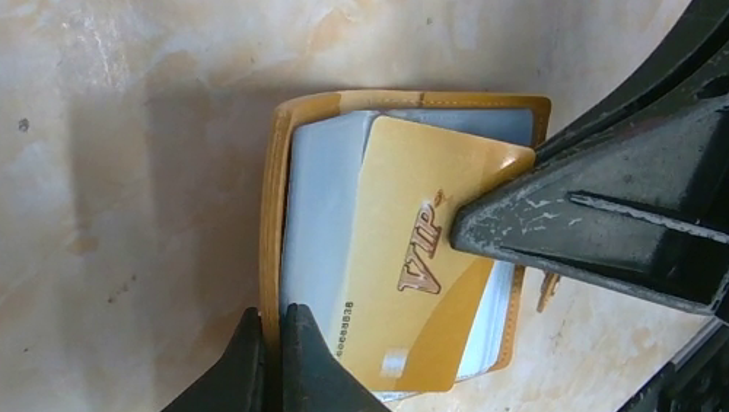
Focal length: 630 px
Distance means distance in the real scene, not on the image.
The Euclidean distance from point (401, 408) to point (697, 74) measures 14.6 cm.
Measured point to point, point (190, 41) and point (674, 296) are 15.8 cm apart.
The straight-line distance between point (302, 19) and point (293, 262) is 6.4 cm.
The estimated depth of point (674, 296) from the camera is 20.0 cm.
The range from the camera to point (225, 172) is 15.9 cm.
Out of point (697, 74) and point (401, 408), the one further from the camera is point (401, 408).
Point (302, 19) has a depth from the camera of 16.8 cm.
The distance between the lens and point (190, 41) is 14.5 cm.
